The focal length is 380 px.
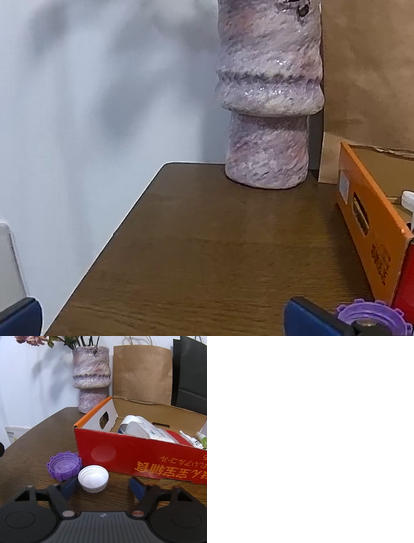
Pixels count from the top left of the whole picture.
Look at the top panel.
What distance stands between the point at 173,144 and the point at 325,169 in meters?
0.240

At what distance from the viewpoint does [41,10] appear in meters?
0.553

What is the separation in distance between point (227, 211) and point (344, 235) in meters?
0.130

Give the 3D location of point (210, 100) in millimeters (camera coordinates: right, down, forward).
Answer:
(7, -101, 567)

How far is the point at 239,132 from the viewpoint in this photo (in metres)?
0.473

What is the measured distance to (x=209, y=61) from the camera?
0.548 meters

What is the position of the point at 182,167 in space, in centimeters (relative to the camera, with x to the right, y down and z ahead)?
(-3.5, -0.1, 54.9)

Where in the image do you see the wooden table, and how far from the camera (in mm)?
(217, 254), 332 mm

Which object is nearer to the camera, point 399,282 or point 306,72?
point 399,282

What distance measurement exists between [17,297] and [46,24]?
1.965 feet

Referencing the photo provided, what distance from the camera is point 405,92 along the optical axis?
1.458 feet

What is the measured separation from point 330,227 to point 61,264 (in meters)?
0.560

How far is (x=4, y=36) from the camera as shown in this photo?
0.575 meters

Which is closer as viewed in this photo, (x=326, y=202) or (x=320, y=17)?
(x=326, y=202)

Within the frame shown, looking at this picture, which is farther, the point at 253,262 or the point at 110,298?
the point at 253,262

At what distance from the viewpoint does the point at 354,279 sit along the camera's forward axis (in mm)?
292

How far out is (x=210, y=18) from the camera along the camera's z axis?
52.7 centimetres

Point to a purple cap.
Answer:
(375, 318)

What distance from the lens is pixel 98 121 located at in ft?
1.984
